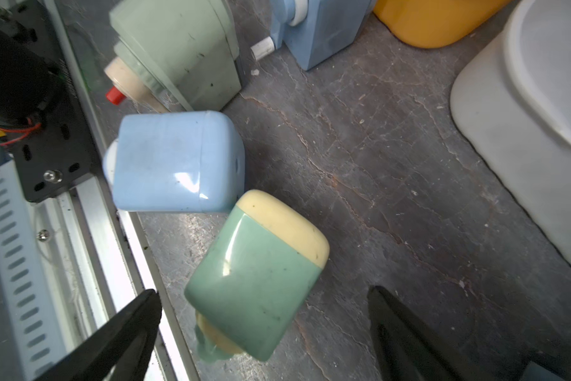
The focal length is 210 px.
Query: Operator question: is the white bin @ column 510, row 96 on the right of the gripper?
Result: Yes
Query: What's the along-axis gap between the gripper tips and the white bin (cm)? A rough figure will do.
Result: Roughly 7 centimeters
